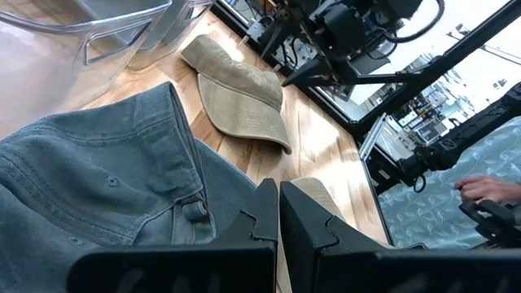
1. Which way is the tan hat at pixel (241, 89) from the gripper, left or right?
left
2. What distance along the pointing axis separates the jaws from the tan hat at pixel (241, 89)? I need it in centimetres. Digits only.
33.6
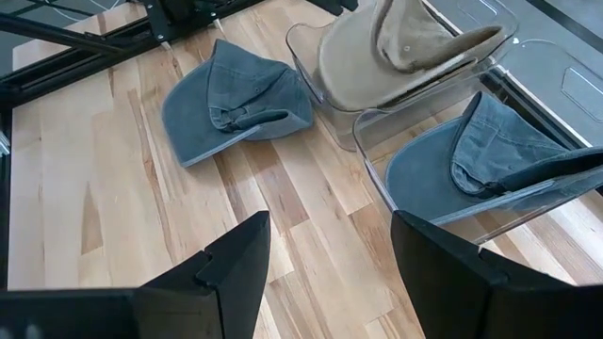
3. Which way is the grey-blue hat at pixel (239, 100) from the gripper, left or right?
left
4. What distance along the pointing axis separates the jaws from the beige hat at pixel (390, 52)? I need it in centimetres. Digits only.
38.7
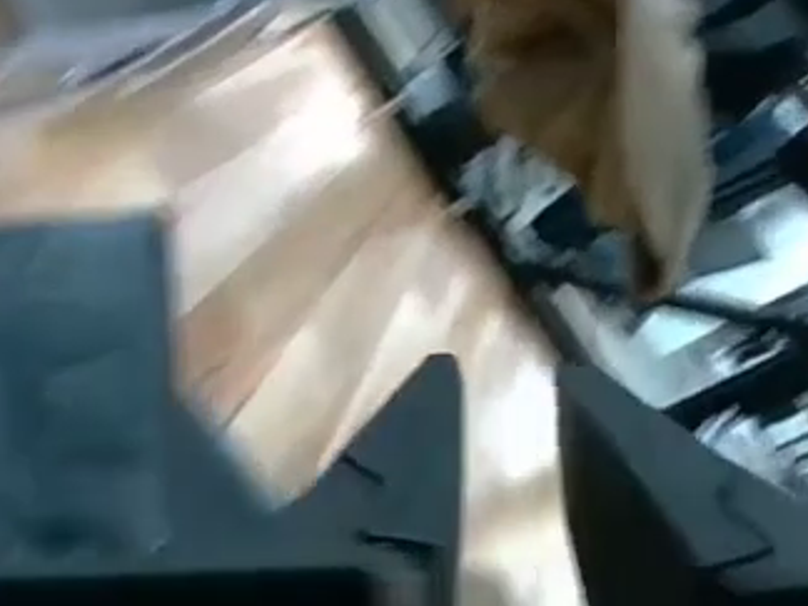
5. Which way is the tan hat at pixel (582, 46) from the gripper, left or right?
right
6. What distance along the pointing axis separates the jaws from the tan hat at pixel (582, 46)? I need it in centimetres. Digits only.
24.9
